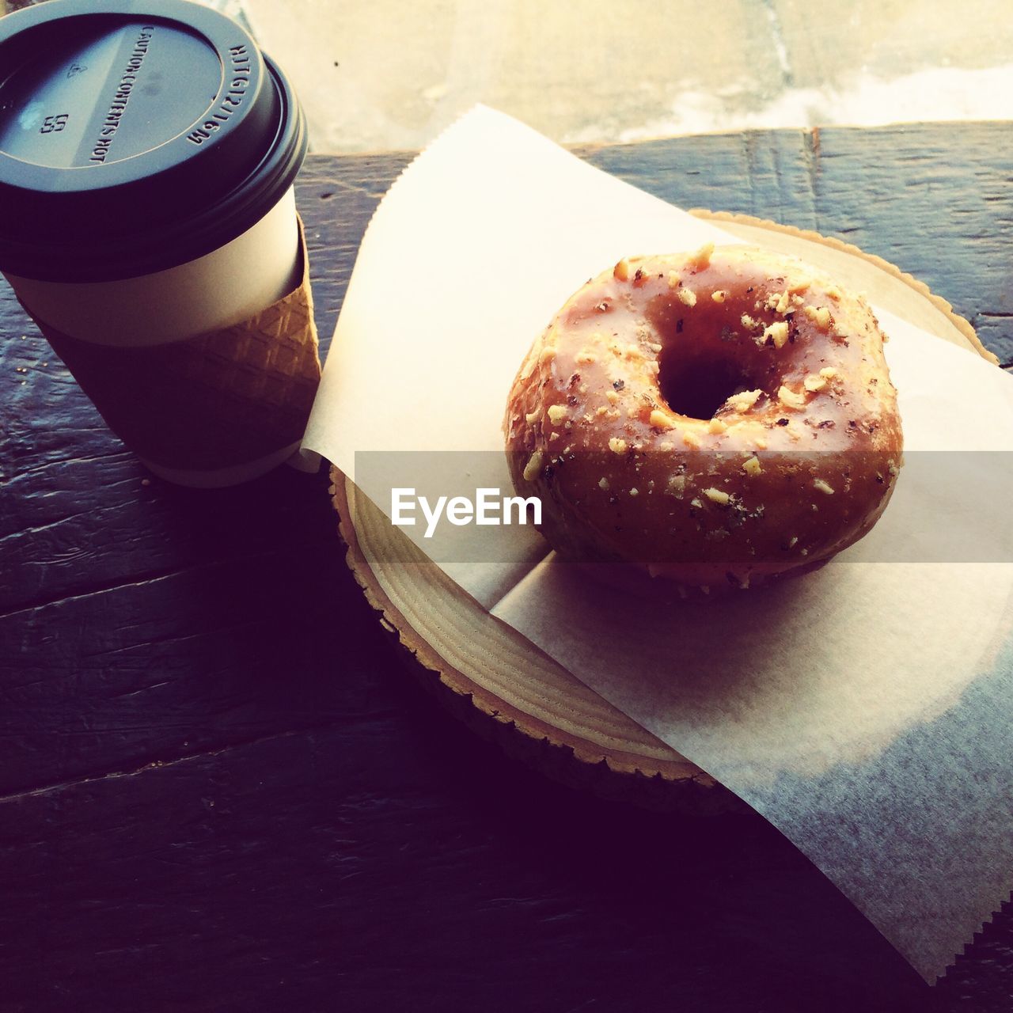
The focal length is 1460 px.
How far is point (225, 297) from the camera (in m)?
0.397
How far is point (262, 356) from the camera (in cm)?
41.8
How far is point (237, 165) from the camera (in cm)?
37.1
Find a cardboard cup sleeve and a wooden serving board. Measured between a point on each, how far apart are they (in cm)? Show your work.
Cardboard cup sleeve: pixel (206, 385), depth ≈ 41.0 cm
Wooden serving board: pixel (524, 671), depth ≈ 39.0 cm
Difference across the image ≈ 11.9 cm
Depth difference = 41.0 − 39.0 = 2.0 cm
Total distance = √(difference across the image² + depth difference²) = √(11.9² + 2.0²) = 12.1 cm
